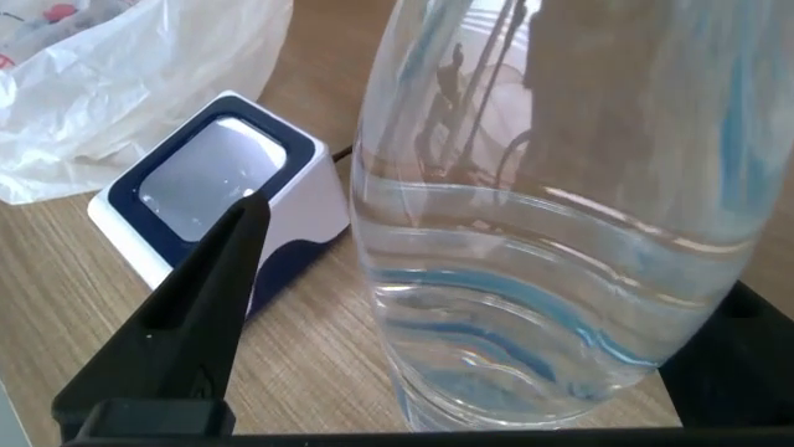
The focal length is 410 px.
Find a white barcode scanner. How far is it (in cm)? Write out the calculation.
Position in the image: (238, 154)
Opposite edges: (145, 280), (313, 136)
Apparent span = sqrt((313 - 145)^2 + (280 - 136)^2) = 221 px
Actual span: about 10.9 cm
Distance = focal length * actual span / apparent span = 410 * 10.9 / 221 = 20.2 cm
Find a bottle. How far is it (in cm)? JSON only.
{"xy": [575, 140], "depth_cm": 24.6}
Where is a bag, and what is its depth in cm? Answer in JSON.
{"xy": [117, 66], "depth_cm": 25.1}
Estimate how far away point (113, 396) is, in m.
0.066
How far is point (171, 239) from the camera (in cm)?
19.8
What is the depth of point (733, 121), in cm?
23.8
